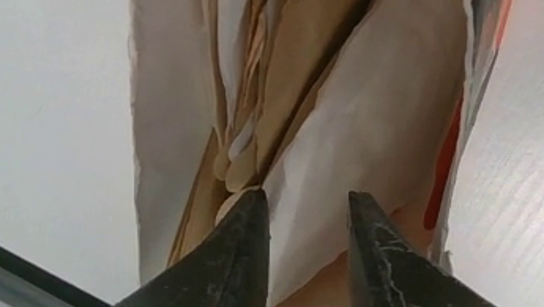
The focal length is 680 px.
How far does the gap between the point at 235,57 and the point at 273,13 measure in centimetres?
1.2

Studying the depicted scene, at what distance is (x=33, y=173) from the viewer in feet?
1.09

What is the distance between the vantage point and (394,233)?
114mm

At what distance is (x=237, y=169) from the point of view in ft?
0.49

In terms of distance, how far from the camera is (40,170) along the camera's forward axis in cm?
32.9

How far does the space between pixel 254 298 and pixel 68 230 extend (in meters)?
0.26

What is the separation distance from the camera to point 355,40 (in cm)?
15.5

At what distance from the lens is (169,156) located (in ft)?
0.45

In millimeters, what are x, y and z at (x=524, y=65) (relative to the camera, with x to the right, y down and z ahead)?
(85, -30, 223)

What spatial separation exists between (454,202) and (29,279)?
244 mm

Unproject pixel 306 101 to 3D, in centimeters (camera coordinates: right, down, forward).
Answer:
(0.8, -1.2, 15.4)

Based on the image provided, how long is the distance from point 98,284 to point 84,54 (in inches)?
4.93

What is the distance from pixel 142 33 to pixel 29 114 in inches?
8.44

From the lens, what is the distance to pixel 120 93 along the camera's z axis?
29.1 cm

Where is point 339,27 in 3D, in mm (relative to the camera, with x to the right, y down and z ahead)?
(15, -29, 152)

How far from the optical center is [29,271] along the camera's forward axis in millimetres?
379

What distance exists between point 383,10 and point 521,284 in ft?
0.50

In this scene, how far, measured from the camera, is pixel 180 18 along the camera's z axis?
12.3 centimetres
